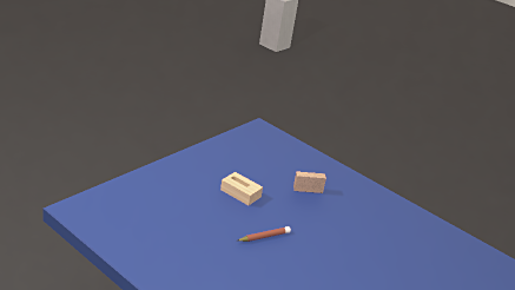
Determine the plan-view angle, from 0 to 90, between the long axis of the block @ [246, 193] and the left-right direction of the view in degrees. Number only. 37
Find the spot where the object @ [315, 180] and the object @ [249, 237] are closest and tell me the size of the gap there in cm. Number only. 12.1
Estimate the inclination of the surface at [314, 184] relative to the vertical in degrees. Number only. 0
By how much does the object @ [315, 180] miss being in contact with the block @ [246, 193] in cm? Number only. 7.0
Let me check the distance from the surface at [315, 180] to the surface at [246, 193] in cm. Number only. 14.1
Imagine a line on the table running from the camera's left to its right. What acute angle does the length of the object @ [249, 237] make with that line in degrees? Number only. 26
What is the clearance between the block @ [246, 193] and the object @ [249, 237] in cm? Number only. 8.2
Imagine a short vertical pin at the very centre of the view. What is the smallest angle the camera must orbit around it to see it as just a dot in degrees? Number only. 59
